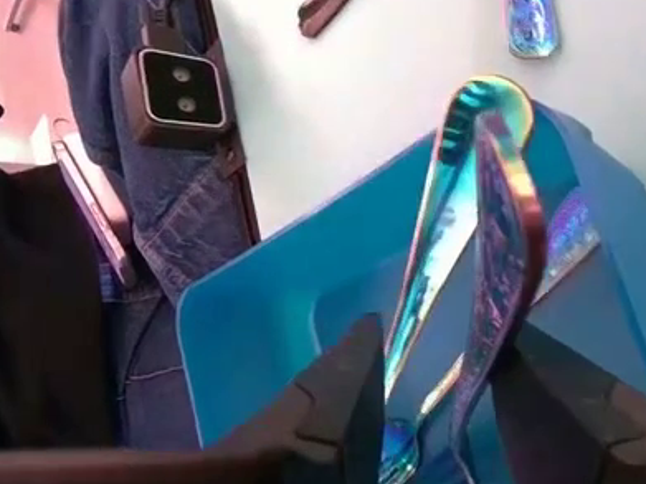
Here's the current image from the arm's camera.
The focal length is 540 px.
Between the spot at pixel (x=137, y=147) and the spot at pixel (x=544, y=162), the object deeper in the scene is the spot at pixel (x=137, y=147).
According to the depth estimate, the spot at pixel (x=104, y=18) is 33.8 cm from the camera.
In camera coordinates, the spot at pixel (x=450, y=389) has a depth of 21.0 cm.
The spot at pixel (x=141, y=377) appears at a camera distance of 54.8 cm.
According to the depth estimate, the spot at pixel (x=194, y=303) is 23.0 cm from the camera.
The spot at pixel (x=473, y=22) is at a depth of 19.7 cm.
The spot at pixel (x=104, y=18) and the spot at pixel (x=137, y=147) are 7.8 cm apart.
